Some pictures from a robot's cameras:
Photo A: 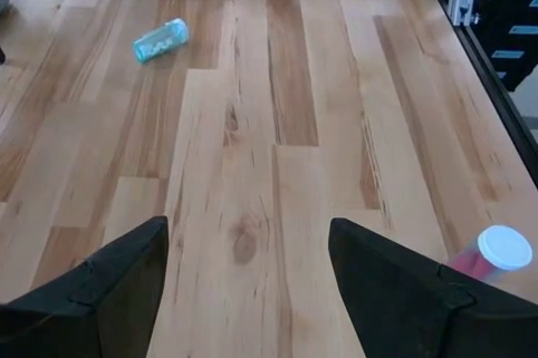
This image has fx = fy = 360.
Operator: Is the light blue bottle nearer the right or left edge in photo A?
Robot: Left
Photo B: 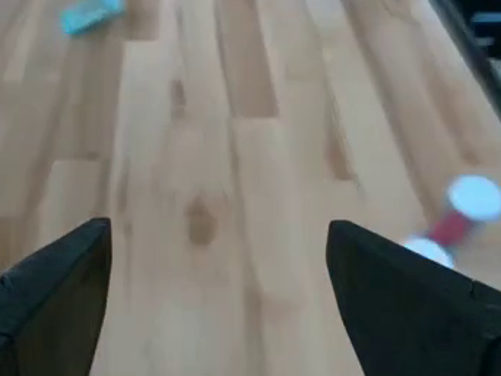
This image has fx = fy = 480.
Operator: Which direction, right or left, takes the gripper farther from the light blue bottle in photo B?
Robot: Right
